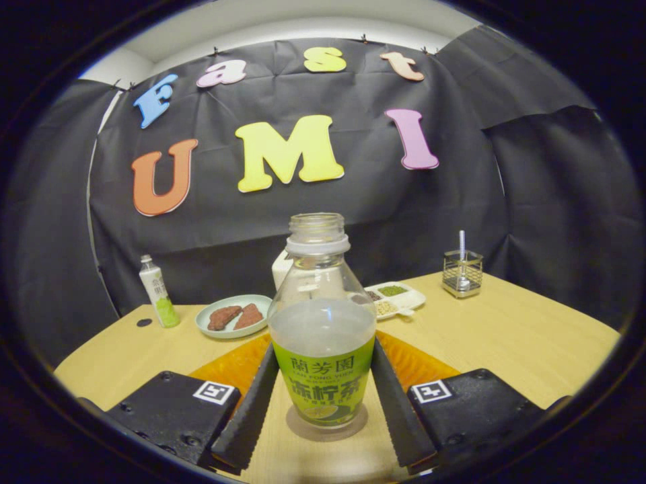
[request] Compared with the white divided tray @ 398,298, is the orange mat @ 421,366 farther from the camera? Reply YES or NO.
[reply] NO.
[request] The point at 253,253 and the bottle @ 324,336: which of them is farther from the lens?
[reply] The point at 253,253.
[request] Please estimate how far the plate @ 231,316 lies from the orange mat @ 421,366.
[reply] 18.1 in.
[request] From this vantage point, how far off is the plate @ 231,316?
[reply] 17.4 in.
